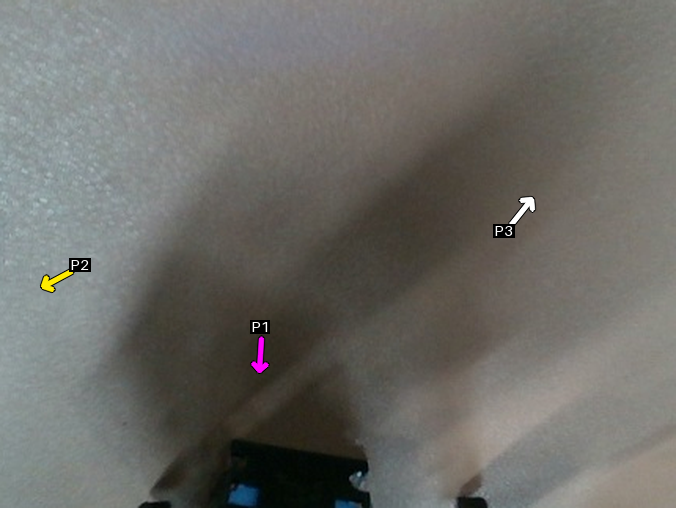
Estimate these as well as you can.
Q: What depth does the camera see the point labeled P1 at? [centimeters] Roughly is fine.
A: 12 centimetres
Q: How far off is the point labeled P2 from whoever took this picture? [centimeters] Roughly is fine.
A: 12 centimetres
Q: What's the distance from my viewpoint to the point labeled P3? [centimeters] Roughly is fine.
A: 10 centimetres
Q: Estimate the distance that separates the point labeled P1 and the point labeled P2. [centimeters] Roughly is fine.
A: 4 centimetres
